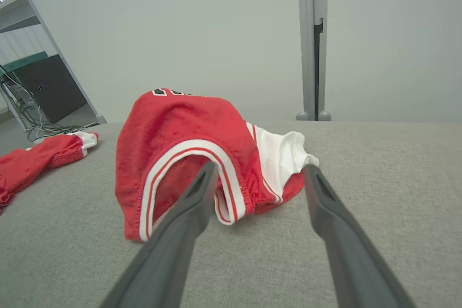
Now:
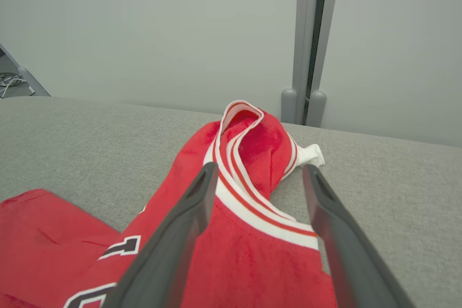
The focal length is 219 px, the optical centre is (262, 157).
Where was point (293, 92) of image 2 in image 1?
[305, 114]
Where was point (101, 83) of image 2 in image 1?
hidden
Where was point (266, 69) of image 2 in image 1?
[285, 99]
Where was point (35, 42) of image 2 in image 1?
[118, 96]
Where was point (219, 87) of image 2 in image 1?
[251, 117]
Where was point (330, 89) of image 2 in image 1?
[334, 109]
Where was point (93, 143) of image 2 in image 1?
hidden
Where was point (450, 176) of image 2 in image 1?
[406, 130]
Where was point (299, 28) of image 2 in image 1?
[306, 69]
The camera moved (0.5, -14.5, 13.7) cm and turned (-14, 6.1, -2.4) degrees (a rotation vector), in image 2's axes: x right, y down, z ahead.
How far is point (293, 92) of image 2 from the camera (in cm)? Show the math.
Same point in image 1: (305, 114)
Lens distortion: small
With the camera's turn undone = (305, 114) rotated by (14, -6.1, 2.4) degrees = (287, 57)
Parallax in y = 57 − 92 = -35 px
Pixels from centre = 57 − 157 = -100 px
Depth = (focal length × move down − pixels from centre × move ahead) ÷ parallax = (219 × (-14.5) − (-100) × 13.7) ÷ (-35) = (-3175.5 − (-1370)) ÷ (-35) = -1805.5 ÷ (-35) = 51.6 cm
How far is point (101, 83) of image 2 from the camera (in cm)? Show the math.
Same point in image 1: hidden, so can't triangulate
Depth ≈ 69.8 cm
